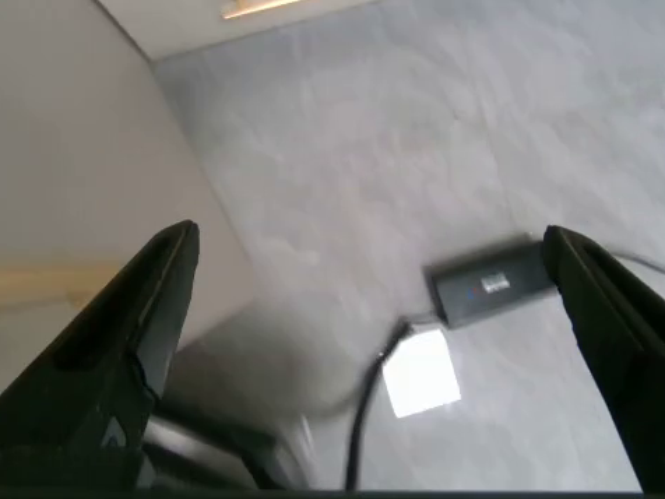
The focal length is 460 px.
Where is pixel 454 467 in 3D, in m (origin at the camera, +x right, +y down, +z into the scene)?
(0.214, 0.380, 0.789)

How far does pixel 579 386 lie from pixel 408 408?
302 mm

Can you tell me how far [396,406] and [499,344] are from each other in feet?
0.67

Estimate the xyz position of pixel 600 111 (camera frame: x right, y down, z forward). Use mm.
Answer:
(467, -241, 782)

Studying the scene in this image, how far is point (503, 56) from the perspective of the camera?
777mm

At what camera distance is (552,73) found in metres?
0.78

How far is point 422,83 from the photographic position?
77.4cm

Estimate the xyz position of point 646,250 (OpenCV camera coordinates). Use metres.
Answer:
(0.553, 0.003, 0.788)

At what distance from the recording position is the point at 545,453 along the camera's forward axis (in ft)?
2.62

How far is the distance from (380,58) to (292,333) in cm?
49.1

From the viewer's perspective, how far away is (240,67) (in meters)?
0.77

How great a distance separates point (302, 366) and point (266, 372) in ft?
0.20

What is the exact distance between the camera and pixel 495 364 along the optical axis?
0.77 metres

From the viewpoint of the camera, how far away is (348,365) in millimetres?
778

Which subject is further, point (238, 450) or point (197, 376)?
point (197, 376)

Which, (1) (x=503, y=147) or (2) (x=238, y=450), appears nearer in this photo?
(2) (x=238, y=450)

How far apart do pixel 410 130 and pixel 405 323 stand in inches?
12.93

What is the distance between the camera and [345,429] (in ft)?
2.56

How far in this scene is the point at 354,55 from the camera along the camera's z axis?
2.531 feet

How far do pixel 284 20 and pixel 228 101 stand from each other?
162mm
